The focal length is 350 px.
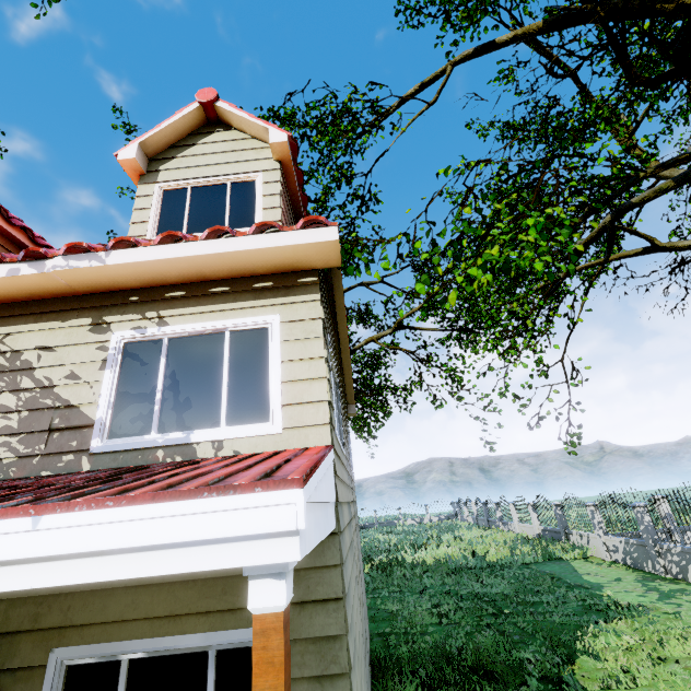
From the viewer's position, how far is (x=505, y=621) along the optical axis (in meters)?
9.57

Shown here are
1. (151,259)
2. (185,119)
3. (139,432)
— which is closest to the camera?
(139,432)

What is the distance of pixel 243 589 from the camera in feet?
10.1

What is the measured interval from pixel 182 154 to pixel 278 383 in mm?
4095

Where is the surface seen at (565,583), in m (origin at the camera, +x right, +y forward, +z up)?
(7.90, 12.52, -8.54)

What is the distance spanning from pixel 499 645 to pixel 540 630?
1.66m

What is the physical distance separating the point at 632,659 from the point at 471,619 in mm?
4211

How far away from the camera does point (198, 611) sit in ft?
9.89

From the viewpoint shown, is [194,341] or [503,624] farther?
[503,624]

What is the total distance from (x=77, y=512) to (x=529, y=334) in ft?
38.3

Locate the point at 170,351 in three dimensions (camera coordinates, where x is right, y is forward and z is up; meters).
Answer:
(-2.06, 4.11, -0.07)

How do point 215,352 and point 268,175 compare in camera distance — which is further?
point 268,175

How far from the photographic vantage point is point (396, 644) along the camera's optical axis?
8824 millimetres

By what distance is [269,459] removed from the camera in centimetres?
273

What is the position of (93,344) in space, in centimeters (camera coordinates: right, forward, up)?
(-298, 414, 1)

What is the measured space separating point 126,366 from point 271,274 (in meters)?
2.00

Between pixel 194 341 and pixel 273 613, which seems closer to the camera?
pixel 273 613

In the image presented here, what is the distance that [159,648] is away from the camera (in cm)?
293

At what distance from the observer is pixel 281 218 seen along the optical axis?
480 centimetres

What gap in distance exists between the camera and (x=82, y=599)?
3.10 meters

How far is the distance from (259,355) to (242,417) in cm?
72

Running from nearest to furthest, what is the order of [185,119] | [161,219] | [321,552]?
[321,552]
[161,219]
[185,119]

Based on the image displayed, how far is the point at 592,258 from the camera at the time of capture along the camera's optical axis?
24882 millimetres
